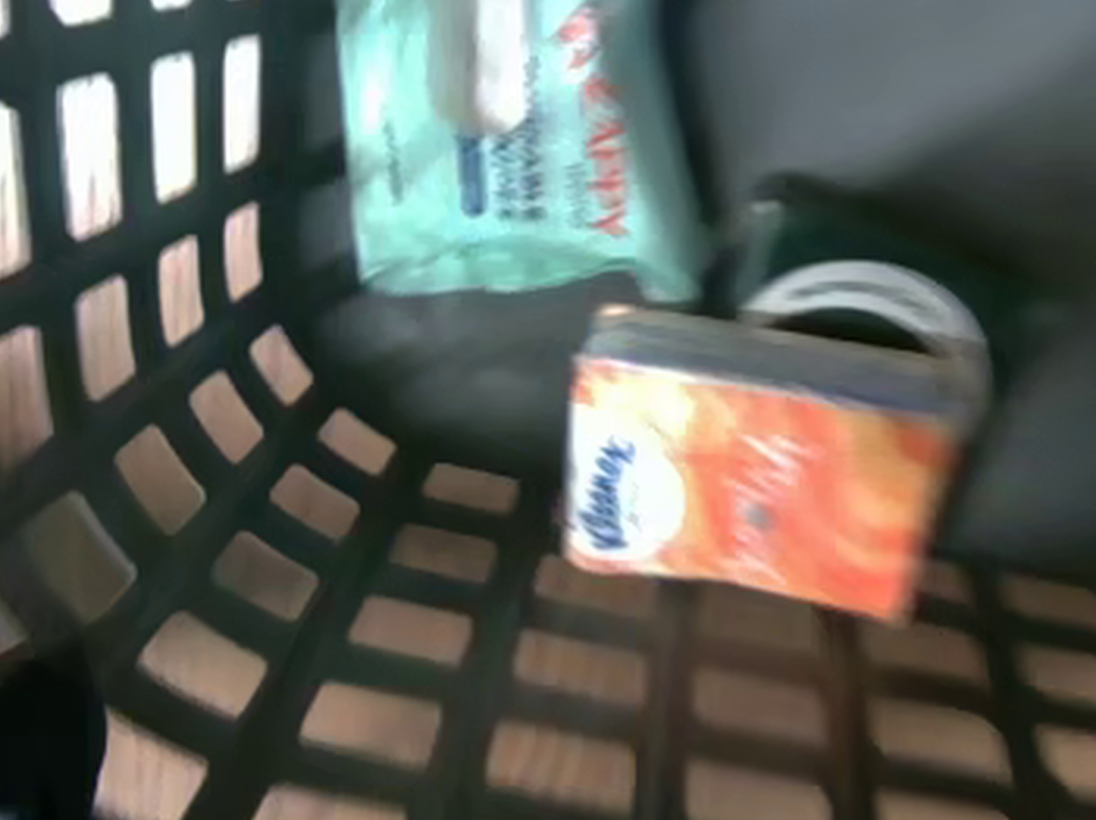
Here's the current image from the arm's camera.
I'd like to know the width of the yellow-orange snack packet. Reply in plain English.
A grasp on the yellow-orange snack packet requires a jaw opening of about 7.3 centimeters.
